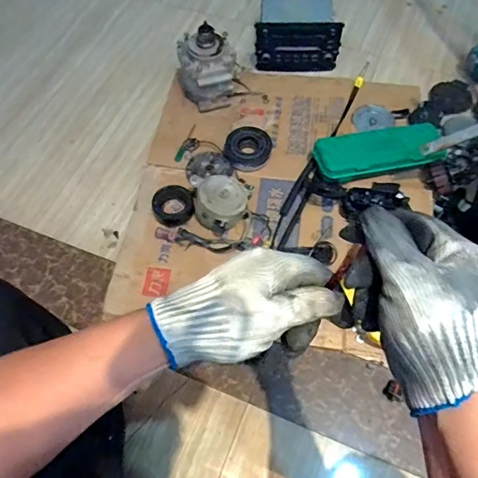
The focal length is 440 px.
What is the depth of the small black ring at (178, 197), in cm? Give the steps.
Edge pixels: (151, 206), (194, 206)
Actual size ≈ 9.1 cm
Size in the image = 194 − 151 = 43 px
Depth = focal length × actual size / size in the image = 440 × 9.1 / 43 = 93.1 cm
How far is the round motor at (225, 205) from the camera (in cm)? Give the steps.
Edge pixels: (221, 174), (221, 235)
Actual size ≈ 12.4 cm
Size in the image = 235 − 174 = 61 px
Depth = focal length × actual size / size in the image = 440 × 12.4 / 61 = 89.4 cm
